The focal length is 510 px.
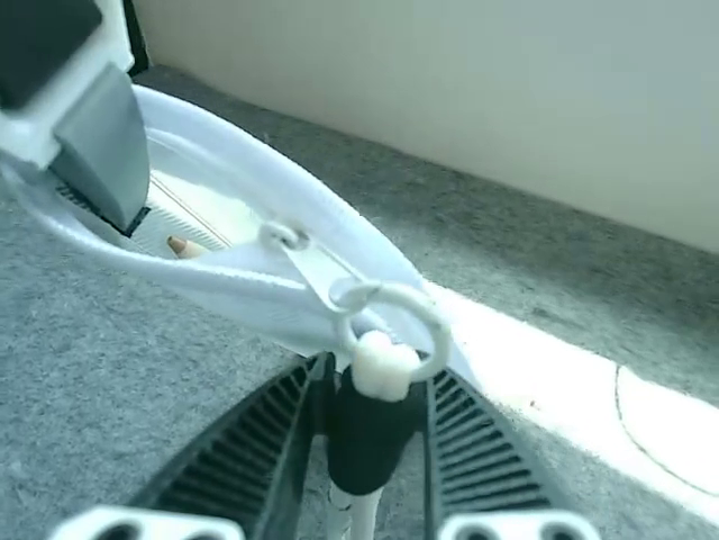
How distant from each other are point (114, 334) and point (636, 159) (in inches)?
15.61

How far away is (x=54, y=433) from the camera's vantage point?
11.09 inches

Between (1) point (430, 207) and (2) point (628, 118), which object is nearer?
(2) point (628, 118)

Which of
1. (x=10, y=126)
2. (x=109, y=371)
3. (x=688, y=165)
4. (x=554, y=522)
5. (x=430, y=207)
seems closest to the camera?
(x=554, y=522)

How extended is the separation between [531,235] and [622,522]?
0.22 m

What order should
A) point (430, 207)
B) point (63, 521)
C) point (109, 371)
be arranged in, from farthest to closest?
point (430, 207)
point (109, 371)
point (63, 521)

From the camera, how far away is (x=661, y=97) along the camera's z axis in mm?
354

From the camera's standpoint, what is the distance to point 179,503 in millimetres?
78

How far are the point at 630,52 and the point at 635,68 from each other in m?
0.01

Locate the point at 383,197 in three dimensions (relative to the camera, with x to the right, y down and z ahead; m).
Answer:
(0.010, -0.065, 0.451)

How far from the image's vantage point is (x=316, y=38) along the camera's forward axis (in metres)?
0.50

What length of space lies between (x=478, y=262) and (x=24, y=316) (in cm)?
32.3

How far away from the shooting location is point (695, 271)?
0.38 meters

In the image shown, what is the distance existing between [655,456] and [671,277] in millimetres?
154

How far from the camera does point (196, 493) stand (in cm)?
8.1

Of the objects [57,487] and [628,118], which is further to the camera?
[628,118]

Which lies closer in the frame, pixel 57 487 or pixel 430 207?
pixel 57 487

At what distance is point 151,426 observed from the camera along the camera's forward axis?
0.28m

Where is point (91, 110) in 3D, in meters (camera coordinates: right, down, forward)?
(-0.069, -0.039, 0.125)

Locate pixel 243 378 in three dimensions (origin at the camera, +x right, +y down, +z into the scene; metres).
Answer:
(-0.078, 0.066, 0.308)

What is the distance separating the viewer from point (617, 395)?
298 millimetres

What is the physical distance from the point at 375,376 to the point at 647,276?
331 mm

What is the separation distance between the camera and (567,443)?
0.28 metres
